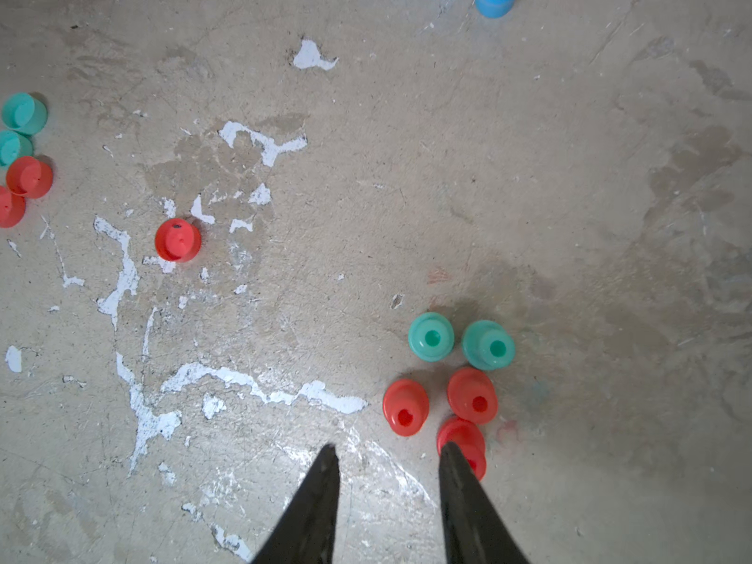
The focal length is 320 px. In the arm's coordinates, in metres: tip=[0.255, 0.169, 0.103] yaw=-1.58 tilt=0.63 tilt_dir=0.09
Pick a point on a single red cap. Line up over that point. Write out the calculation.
Single red cap: pixel (177, 239)
Going straight down, the gripper lands at: (397, 415)
Offset right in the picture ≈ -0.146 m
Offset up in the picture ≈ 0.094 m
Picture right, in the arm's axes = (cos(yaw), sin(yaw)) = (cos(-1.58), sin(-1.58)) = (-0.009, -1.000)
Picture up, in the arm's axes = (-sin(yaw), cos(yaw)) = (1.000, -0.009)
Move = offset right × picture right + offset up × picture up = -0.146 × (-0.009, -1.000) + 0.094 × (1.000, -0.009) = (0.095, 0.145) m
Target = tip + move = (0.255, 0.169) + (0.095, 0.145) = (0.350, 0.314) m
Length of the move = √(0.095² + 0.145²) = 0.173 m
Lined up before moving (within 0.02 m)? 0.173 ≥ 0.02, so no
